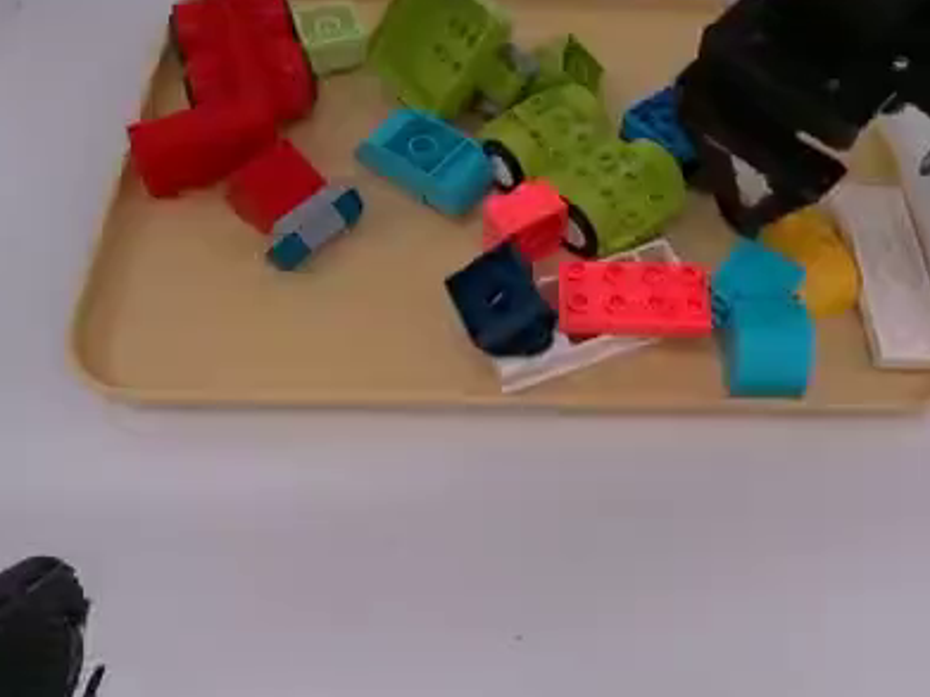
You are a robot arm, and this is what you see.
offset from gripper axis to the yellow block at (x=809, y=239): right: 12.7 cm and down: 10.2 cm
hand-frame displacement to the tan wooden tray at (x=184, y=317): left: 14.8 cm, down: 12.3 cm and forward: 28.0 cm
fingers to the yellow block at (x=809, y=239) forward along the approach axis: 31.6 cm
